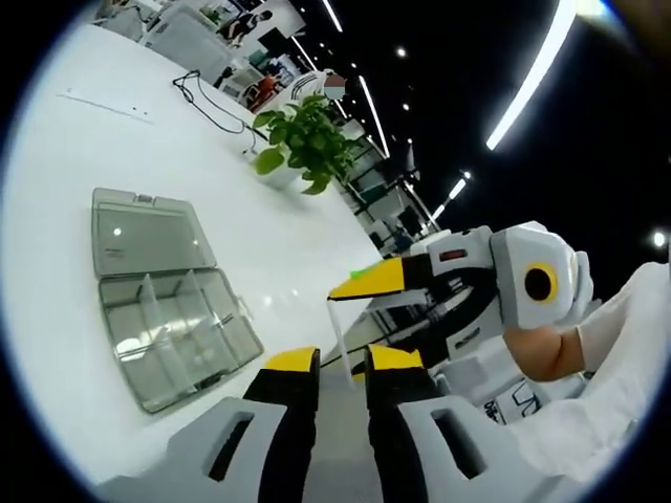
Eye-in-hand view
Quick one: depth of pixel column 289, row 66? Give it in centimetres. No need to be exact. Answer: 370 cm
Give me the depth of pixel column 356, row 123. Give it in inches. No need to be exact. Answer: 195 in
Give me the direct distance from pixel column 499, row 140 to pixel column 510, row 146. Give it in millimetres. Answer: 659 mm
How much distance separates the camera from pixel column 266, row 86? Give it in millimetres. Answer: 3208 mm
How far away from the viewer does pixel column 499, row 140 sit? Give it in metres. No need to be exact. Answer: 1.81 m
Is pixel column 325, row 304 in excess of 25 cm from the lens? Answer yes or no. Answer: yes
